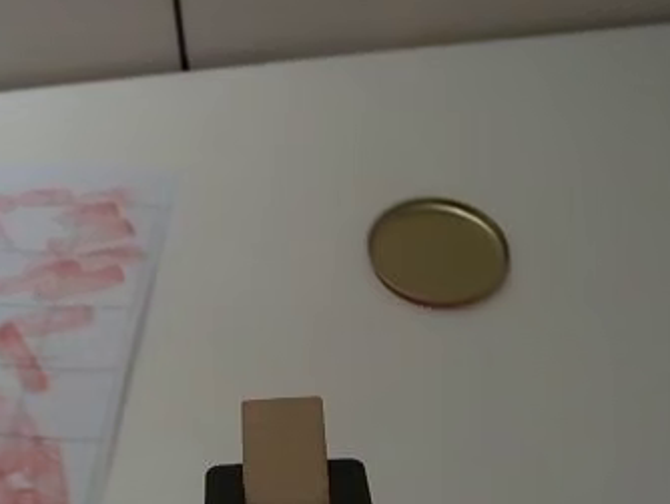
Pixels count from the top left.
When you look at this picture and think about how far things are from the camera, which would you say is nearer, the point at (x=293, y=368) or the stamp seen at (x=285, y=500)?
The stamp seen at (x=285, y=500)
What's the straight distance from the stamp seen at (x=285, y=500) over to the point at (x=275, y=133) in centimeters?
29.7 centimetres
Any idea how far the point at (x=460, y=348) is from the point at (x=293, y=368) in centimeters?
7.2 centimetres
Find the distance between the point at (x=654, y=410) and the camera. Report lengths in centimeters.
32.6 centimetres
